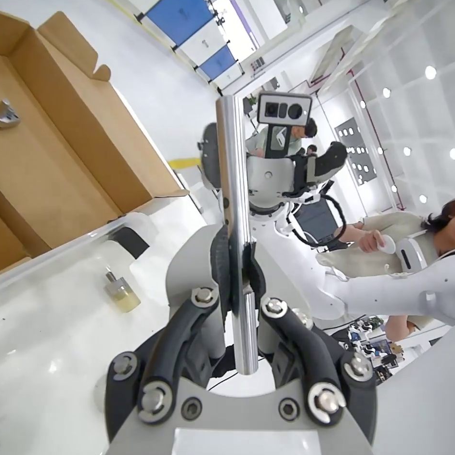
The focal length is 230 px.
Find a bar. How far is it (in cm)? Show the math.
Position in the image: (235, 192)
Edges: (228, 96), (247, 374)
Apparent span = √((247 − 228)² + (374 − 96)²) = 279 px
True span ≈ 15.3 cm
Distance = focal length × true span / apparent span = 230 × 15.3 / 279 = 12.6 cm
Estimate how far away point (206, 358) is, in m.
0.088
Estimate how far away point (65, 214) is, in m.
0.303
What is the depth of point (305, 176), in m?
0.247
